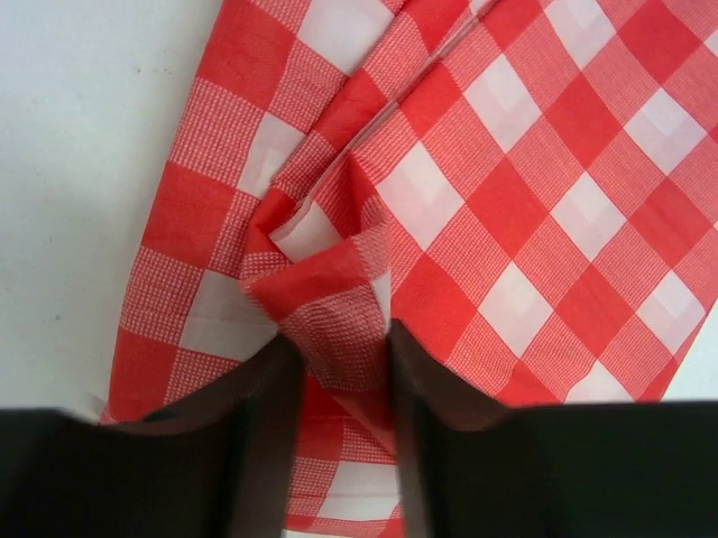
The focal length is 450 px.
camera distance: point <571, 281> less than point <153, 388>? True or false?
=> False
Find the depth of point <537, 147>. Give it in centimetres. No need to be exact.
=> 19 cm
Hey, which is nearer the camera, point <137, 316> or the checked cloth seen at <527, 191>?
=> Point <137, 316>
